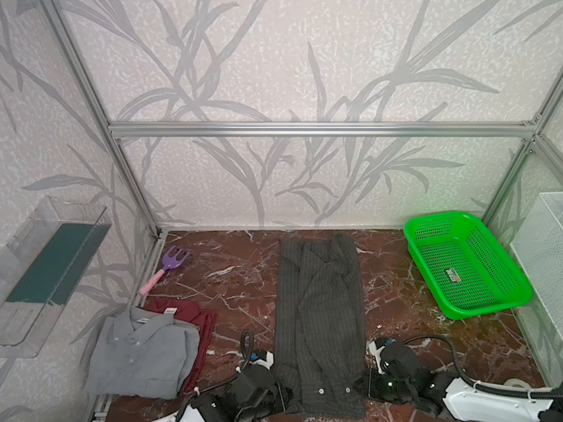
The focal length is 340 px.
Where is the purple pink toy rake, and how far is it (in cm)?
(173, 260), 114.2 cm
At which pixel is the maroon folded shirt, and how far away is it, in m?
(154, 304), 1.025 m
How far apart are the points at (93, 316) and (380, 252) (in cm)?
89.4
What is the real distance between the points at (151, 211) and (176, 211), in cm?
8.4
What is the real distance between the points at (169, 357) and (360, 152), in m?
0.80
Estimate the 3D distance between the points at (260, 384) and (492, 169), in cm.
98.0
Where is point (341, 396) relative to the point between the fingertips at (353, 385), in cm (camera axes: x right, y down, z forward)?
-3.1, 2.4, -0.6
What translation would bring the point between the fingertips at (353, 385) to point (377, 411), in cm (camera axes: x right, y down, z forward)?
5.5, 5.6, -2.3
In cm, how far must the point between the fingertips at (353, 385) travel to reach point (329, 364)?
8.3
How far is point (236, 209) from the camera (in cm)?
123.0
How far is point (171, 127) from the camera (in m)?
0.97
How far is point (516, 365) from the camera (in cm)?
92.4
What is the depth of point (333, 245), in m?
1.14
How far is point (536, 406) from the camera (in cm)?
48.3
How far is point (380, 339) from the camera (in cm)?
85.0
